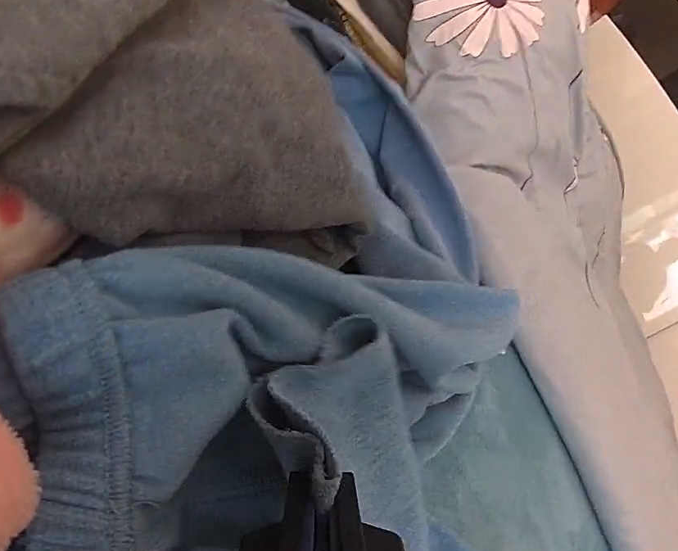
> Does point (471, 93) lie beyond 230 millimetres of the camera? Answer yes or no.
yes
> How much distance separates the camera from point (509, 66)?
466 millimetres
> Say which is nearer to the lens: point (511, 103) or point (656, 289).
point (511, 103)
> Which is nearer to us in this shot, point (458, 234) or point (310, 353)?
point (310, 353)
> Need depth of point (358, 233) from the camera.
197 millimetres
